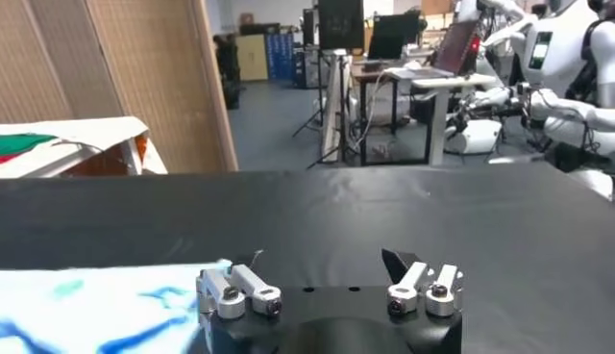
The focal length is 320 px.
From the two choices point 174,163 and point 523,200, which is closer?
point 523,200

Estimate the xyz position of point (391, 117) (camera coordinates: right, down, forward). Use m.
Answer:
(0.957, -0.750, 3.670)

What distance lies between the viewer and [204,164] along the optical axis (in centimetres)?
209.1

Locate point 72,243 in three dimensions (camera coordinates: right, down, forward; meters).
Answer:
(-0.342, 0.088, 0.453)

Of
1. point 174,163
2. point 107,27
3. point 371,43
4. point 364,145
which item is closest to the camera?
point 107,27

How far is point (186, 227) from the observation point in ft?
1.537

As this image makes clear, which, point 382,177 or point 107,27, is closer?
point 382,177

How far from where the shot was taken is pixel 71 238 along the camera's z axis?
18.34 inches

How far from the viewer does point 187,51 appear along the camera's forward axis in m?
1.797

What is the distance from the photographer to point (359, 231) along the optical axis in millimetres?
429

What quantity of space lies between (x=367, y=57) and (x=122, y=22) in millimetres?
2054

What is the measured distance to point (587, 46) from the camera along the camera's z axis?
130.7 centimetres

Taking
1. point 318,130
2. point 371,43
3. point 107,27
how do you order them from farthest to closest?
point 318,130 → point 371,43 → point 107,27

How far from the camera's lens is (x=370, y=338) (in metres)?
0.127

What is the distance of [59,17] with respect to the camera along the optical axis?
1674 millimetres

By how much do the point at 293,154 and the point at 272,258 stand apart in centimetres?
267.9

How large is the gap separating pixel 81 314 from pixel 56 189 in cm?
43.3

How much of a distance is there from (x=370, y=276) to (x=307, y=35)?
2959 millimetres

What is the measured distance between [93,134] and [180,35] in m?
0.976

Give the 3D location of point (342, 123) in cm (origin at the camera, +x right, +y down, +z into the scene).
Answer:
(23.3, -41.2, 221.5)

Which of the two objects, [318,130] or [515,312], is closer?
[515,312]

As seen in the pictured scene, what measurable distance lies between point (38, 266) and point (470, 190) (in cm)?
62.6

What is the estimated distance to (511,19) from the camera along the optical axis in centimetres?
227.8
